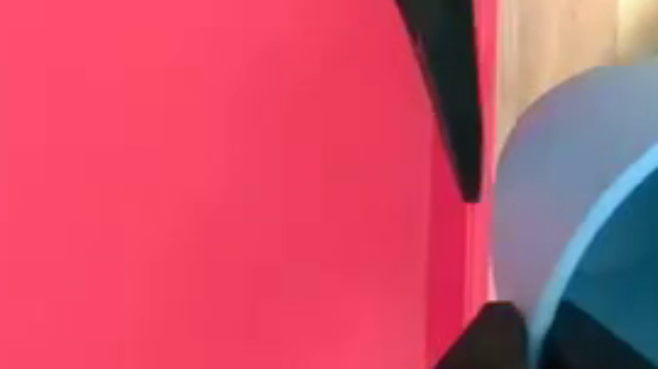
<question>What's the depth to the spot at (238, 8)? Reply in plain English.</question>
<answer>The depth of the spot at (238, 8) is 32.5 centimeters.</answer>
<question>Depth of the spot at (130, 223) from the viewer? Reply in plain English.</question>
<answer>Relative to the camera, the spot at (130, 223) sits at a depth of 32.0 centimeters.</answer>
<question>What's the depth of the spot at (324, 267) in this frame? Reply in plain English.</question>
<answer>The range from the camera to the spot at (324, 267) is 32.3 centimeters.</answer>
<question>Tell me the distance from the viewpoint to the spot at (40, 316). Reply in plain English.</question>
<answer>The camera is separated from the spot at (40, 316) by 31.7 centimeters.</answer>
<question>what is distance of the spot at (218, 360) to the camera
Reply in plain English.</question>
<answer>The spot at (218, 360) has a depth from the camera of 32.0 centimeters.</answer>
